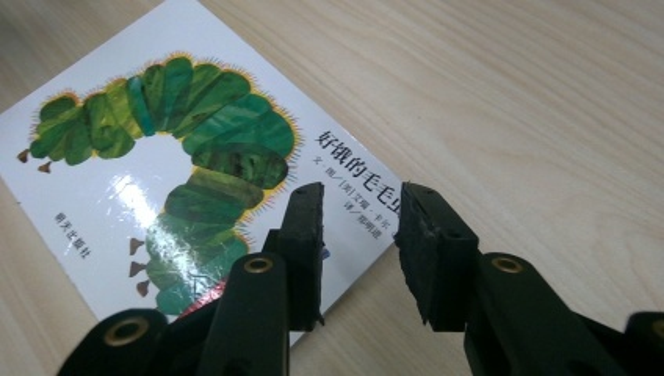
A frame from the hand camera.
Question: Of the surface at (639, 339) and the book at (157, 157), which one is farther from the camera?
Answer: The book at (157, 157)

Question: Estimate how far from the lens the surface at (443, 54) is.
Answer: 185 millimetres

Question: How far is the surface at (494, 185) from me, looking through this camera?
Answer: 158 millimetres

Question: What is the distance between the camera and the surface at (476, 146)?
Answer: 165 millimetres

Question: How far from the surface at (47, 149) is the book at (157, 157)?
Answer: 60 millimetres

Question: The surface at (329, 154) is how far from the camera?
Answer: 155 millimetres

